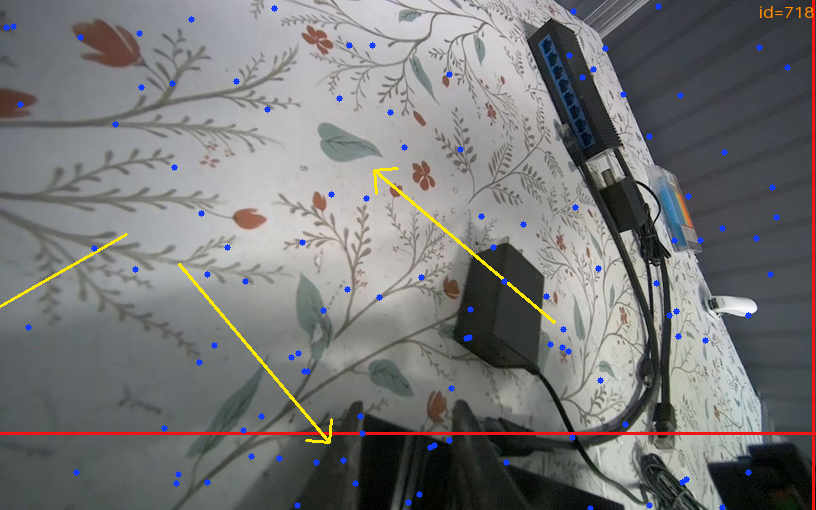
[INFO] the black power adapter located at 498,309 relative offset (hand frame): Right by 4 centimetres, up by 1 centimetre and forward by 4 centimetres.
